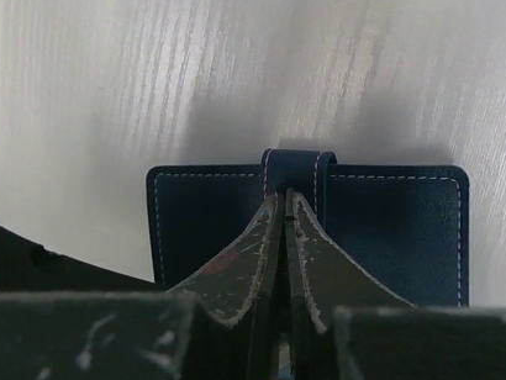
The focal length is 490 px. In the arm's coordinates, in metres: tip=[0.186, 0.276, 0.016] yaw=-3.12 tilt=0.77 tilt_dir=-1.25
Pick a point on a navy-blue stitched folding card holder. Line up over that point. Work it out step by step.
Navy-blue stitched folding card holder: at (398, 218)
Where the gripper would land: (294, 197)
Error right in the picture ≈ 0.034 m
Error up in the picture ≈ -0.002 m
Picture right, in the arm's axes = (cos(yaw), sin(yaw)) = (cos(-3.12), sin(-3.12)) = (-1.000, -0.022)
Picture up, in the arm's axes = (-sin(yaw), cos(yaw)) = (0.022, -1.000)
Move = error right · picture right + error up · picture up = 0.034 · (-1.000, -0.022) + (-0.002) · (0.022, -1.000) = (-0.034, 0.001) m
New position = tip + move = (0.186, 0.276) + (-0.034, 0.001) = (0.152, 0.277) m
Distance to move = √((-0.034)² + 0.001²) = 0.034 m
Lined up before moving (within 0.02 m)? 0.034 ≥ 0.02, so no
